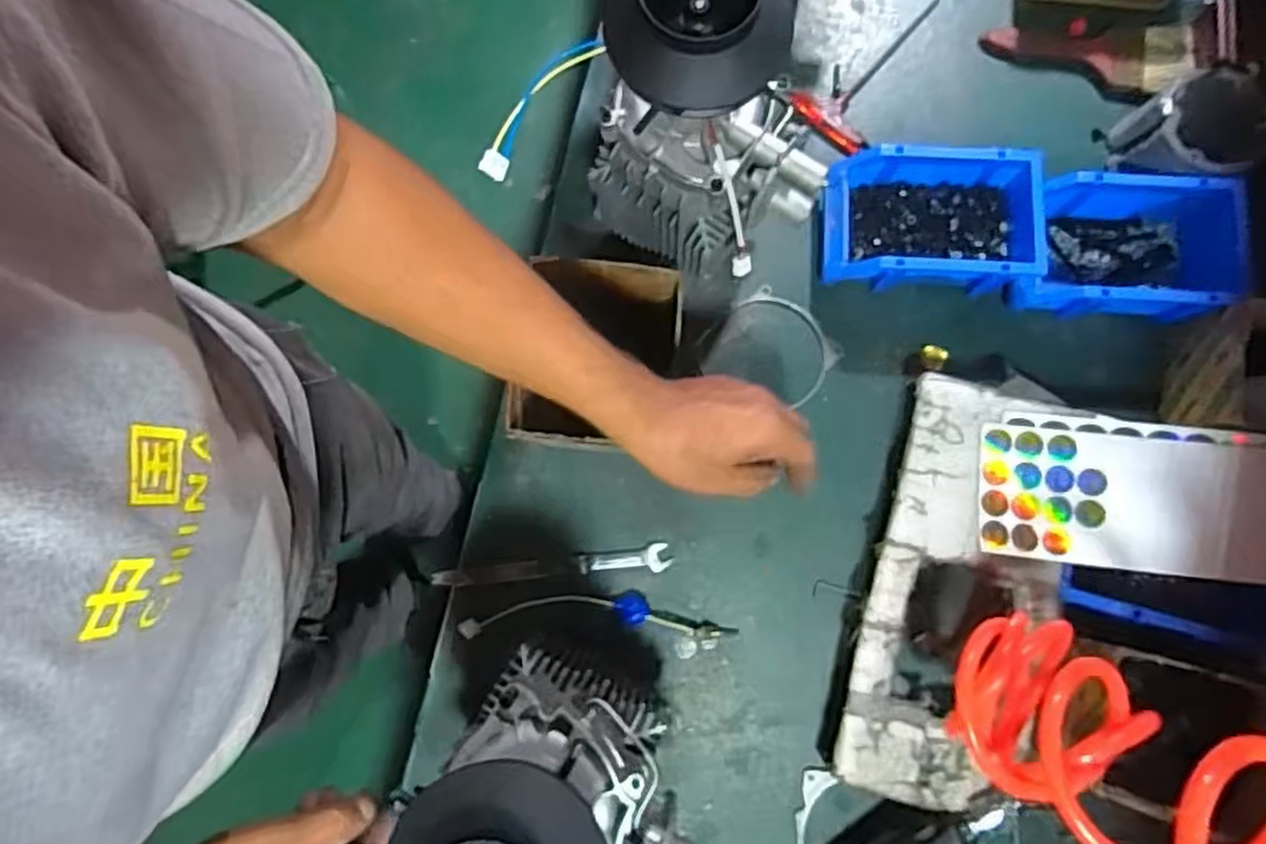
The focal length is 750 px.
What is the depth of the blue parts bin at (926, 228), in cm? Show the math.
Edges: (817, 215), (1046, 222)
Real size parallel to the image plane ≈ 20.8 cm
Size in pixels = √((1046 - 817)² + (222 - 215)²) = 229 px
Depth = focal length · real size / size in pixels = 750 · 20.8 / 229 = 68.1 cm
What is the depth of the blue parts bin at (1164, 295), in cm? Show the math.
Edges: (1012, 283), (1244, 296)
Real size parallel to the image plane ≈ 20.8 cm
Size in pixels = √((1244 - 1012)² + (296 - 283)²) = 232 px
Depth = focal length · real size / size in pixels = 750 · 20.8 / 232 = 67.2 cm
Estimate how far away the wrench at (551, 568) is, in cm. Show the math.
Edges: (433, 574), (672, 556)
Real size parallel to the image plane ≈ 21.0 cm
Size in pixels = √((672 - 433)² + (574 - 556)²) = 240 px
Depth = focal length · real size / size in pixels = 750 · 21.0 / 240 = 65.6 cm
